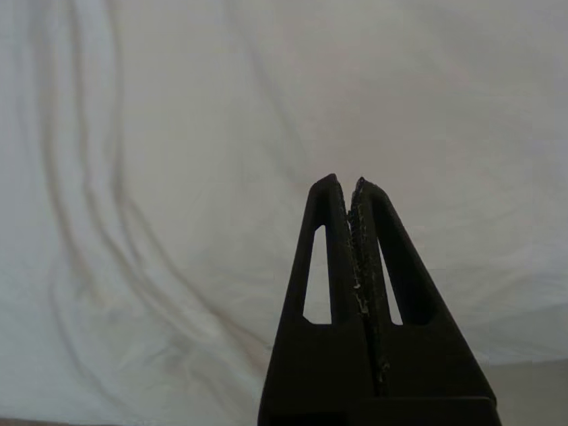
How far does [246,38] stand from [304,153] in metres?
0.071

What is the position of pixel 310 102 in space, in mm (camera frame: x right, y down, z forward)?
(15, -63, 247)

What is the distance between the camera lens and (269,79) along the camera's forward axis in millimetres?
248

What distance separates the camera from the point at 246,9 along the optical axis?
245mm

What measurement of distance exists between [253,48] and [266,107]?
33 mm

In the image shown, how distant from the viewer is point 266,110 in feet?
0.823

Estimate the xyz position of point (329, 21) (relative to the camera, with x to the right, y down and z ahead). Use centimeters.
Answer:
(2.5, -10.5, 23.8)

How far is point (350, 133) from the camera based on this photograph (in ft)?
0.841

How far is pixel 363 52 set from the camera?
24.4cm

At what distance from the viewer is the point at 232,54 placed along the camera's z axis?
249 mm

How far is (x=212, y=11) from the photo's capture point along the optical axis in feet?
0.817

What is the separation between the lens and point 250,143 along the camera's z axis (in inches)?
10.07

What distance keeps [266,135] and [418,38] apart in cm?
10.3

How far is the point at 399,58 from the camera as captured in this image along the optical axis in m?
0.245

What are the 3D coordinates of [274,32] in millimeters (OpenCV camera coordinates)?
(-5, -100, 243)
